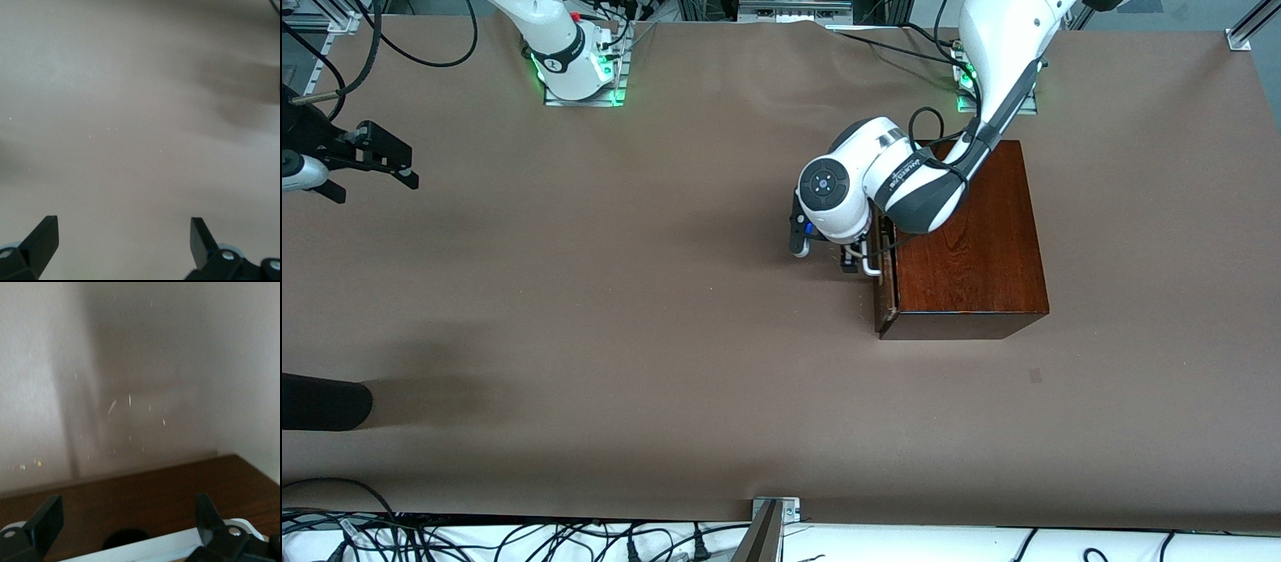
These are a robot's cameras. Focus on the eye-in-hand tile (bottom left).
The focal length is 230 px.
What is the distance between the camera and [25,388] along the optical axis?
22.5 cm

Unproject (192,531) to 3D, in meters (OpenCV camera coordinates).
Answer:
(0.039, 0.082, 0.167)

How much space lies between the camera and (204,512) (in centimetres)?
12.7

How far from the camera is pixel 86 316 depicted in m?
0.219

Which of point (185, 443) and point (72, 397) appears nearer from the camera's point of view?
point (72, 397)

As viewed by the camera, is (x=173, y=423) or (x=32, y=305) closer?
(x=32, y=305)

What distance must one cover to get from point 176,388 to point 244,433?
12.1 centimetres

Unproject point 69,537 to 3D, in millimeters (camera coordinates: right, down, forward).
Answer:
(-61, 98, 190)

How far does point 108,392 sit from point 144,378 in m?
0.043

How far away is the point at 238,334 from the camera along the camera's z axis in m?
0.262

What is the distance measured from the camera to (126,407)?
0.844ft

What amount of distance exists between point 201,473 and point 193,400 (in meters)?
0.088

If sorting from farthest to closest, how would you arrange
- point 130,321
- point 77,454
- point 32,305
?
point 77,454
point 130,321
point 32,305

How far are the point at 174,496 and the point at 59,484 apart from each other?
0.444 feet

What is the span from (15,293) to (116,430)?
6.39 inches

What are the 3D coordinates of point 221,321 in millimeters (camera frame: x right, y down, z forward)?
(90, -111, 253)

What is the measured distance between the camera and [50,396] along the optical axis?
23.3cm

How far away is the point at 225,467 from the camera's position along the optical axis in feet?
0.922

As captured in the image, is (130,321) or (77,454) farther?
(77,454)

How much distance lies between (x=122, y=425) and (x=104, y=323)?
110mm

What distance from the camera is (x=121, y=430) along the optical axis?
0.263 meters

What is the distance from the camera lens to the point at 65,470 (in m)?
0.262

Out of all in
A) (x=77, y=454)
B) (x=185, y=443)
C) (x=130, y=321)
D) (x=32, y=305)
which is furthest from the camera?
(x=185, y=443)
